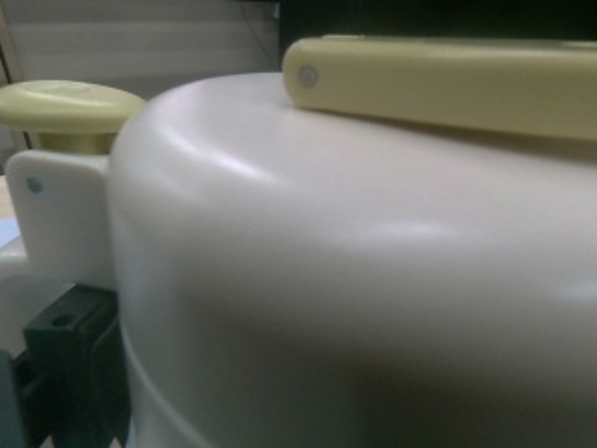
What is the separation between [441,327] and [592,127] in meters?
0.04

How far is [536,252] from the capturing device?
4.3cm

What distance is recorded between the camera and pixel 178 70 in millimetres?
1333

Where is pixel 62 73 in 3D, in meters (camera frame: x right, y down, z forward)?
(-0.671, -0.428, 1.193)

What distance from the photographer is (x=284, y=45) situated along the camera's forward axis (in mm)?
1374

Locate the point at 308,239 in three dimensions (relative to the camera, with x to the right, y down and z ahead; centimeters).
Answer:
(0.1, 0.2, 4.7)

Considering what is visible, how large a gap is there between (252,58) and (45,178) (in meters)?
1.48

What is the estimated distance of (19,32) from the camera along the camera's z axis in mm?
1095

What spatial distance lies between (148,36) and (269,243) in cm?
139.9

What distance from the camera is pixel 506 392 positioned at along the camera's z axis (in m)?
0.04

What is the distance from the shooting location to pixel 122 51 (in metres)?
1.24

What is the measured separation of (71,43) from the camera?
117.0 centimetres

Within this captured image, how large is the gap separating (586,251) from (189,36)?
1.44 m

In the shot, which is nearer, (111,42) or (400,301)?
(400,301)

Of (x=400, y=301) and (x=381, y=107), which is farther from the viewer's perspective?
(x=381, y=107)

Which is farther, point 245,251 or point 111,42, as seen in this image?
point 111,42

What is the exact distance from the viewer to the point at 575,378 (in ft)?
0.13
